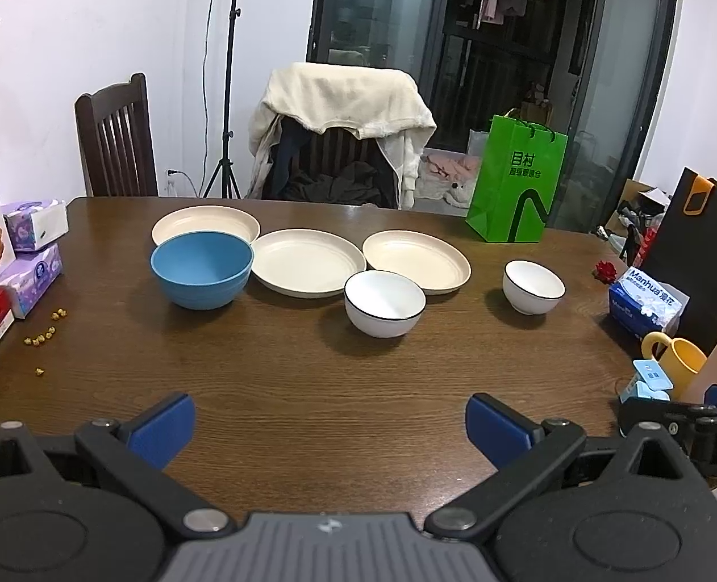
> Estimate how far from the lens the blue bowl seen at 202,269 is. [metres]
0.625 m
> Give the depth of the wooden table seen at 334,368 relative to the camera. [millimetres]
532 mm
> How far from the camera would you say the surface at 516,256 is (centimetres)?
88.3 cm
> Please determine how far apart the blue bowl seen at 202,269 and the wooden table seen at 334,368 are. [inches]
10.4 in
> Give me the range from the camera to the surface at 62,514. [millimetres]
50 mm
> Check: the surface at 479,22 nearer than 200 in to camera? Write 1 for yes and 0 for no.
1
